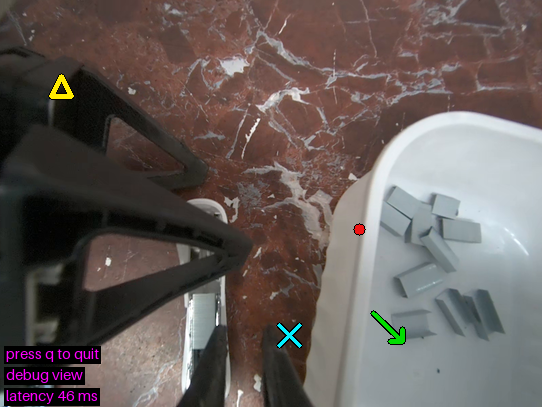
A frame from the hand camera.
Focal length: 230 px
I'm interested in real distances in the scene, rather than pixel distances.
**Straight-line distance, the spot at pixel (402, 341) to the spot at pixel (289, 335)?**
7.1 centimeters

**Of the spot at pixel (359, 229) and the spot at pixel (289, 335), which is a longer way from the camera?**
the spot at pixel (289, 335)

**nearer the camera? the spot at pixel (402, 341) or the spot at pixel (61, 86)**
the spot at pixel (61, 86)

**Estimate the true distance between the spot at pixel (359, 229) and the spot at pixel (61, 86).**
12.1 centimeters

